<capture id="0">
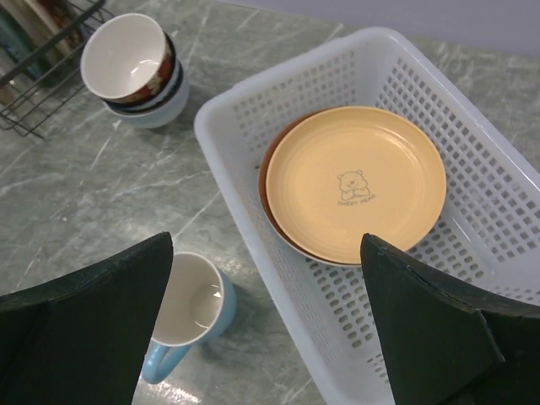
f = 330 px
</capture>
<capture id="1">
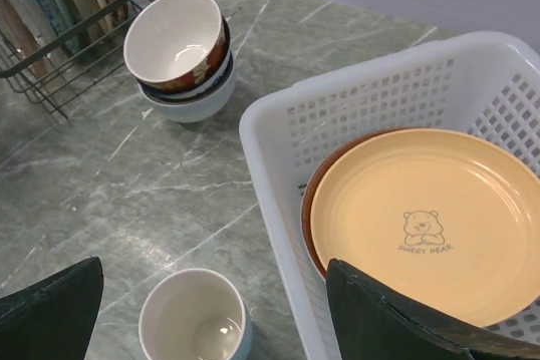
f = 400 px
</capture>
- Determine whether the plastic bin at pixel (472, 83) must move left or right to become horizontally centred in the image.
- left
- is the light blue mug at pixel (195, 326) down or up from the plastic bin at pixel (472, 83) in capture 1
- down
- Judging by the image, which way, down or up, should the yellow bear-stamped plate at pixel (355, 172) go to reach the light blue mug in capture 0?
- down
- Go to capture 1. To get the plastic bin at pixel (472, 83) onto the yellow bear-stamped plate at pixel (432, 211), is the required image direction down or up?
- down
